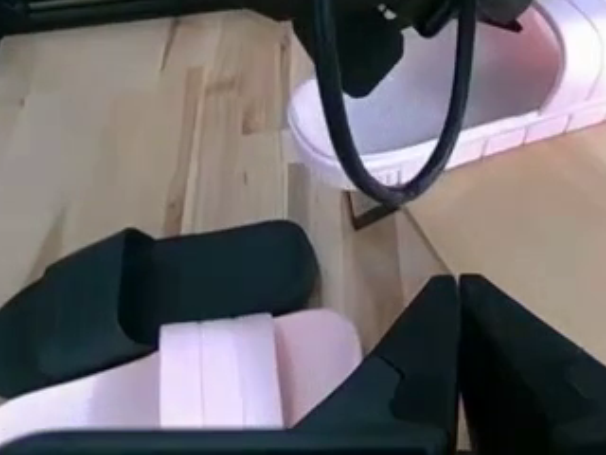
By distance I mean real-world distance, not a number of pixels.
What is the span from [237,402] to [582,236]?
0.22 meters

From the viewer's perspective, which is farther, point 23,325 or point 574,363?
point 23,325

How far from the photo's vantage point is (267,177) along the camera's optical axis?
21.37 inches

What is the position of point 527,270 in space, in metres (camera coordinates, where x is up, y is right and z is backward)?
(-0.021, 0.108, -0.283)

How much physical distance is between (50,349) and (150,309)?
6.5 cm

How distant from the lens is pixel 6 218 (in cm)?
57.4

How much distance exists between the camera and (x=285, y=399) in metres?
0.41

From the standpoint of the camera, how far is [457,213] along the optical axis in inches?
12.01

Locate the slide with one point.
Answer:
[546,80]

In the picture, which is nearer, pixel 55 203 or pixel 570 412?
pixel 570 412

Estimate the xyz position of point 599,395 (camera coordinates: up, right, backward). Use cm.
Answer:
(-1.8, 3.1, -6.1)

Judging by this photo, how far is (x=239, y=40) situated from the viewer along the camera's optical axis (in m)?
0.65

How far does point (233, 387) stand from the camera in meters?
0.39

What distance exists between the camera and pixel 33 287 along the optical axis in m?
0.49

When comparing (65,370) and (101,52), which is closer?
(65,370)

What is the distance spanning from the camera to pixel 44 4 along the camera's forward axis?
723mm

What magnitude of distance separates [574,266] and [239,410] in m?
0.21

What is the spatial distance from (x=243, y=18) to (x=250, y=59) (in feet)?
0.23
